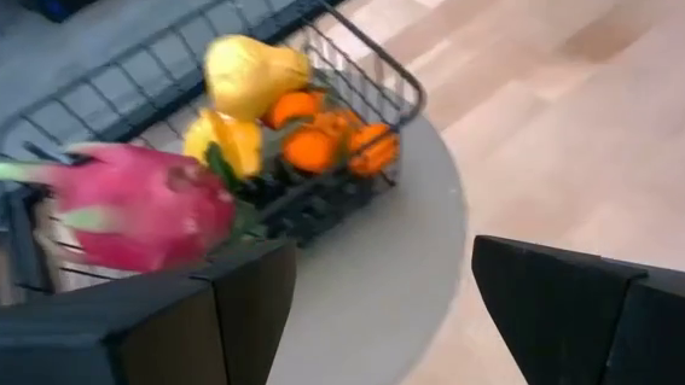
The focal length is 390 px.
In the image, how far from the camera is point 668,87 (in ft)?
1.099

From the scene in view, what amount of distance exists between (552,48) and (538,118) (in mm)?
89

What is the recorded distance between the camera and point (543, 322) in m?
0.080

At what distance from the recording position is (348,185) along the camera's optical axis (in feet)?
1.032

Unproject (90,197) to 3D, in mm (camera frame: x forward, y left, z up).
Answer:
(245, 159, -3)

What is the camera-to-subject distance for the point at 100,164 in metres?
0.255

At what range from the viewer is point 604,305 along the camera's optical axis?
6.6 cm

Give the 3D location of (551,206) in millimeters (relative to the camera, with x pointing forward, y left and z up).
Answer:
(311, -168, -12)

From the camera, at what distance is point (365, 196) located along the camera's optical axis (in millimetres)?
343

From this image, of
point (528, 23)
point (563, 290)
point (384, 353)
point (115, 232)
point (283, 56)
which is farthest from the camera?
point (528, 23)

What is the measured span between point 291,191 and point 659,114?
1.033ft

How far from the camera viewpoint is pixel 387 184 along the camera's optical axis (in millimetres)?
356

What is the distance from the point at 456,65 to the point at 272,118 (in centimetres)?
20.4

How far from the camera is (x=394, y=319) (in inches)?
11.73

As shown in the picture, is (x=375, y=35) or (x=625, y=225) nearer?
(x=625, y=225)

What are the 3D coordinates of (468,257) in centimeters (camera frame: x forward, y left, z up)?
(30.8, -9.9, -5.2)

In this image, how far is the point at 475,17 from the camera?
43.0 centimetres

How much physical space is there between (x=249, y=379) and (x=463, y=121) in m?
0.338

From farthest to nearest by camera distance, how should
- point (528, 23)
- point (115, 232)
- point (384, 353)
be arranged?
point (528, 23) → point (384, 353) → point (115, 232)

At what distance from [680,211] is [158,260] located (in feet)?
1.222

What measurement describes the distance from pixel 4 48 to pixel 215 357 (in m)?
3.073

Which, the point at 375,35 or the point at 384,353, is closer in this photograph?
the point at 384,353

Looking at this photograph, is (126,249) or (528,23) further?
(528,23)
